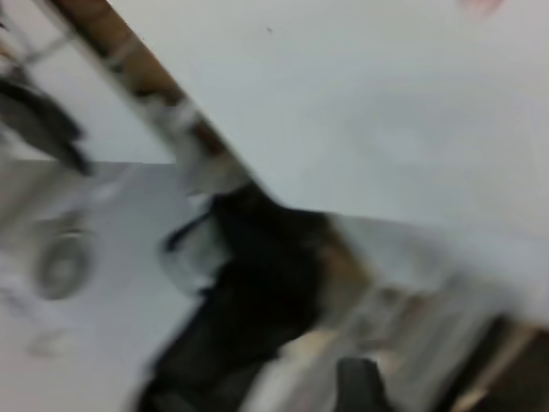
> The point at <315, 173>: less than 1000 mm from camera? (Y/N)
Y
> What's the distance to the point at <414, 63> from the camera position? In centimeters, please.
44.6 cm
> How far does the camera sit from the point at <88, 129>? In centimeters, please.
124.9 cm
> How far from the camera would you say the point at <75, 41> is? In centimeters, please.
97.0 cm
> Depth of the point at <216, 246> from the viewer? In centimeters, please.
145.6 cm
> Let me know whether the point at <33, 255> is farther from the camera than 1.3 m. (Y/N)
Y
